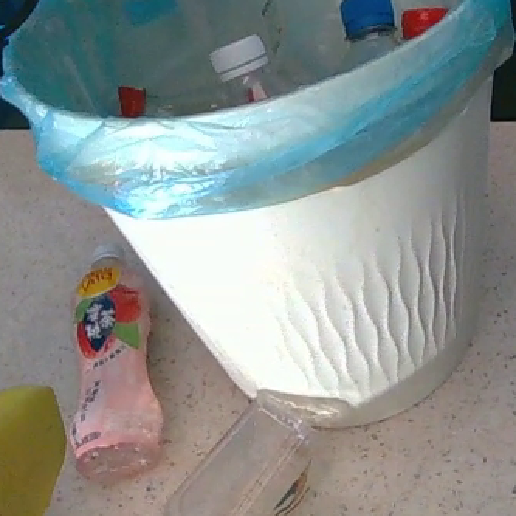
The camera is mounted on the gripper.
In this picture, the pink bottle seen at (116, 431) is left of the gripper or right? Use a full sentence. To reach the pink bottle, the hand has to go left.
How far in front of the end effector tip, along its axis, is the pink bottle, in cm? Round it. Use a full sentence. Along the tool axis, the pink bottle sits beyond the tool tip by 23 centimetres.
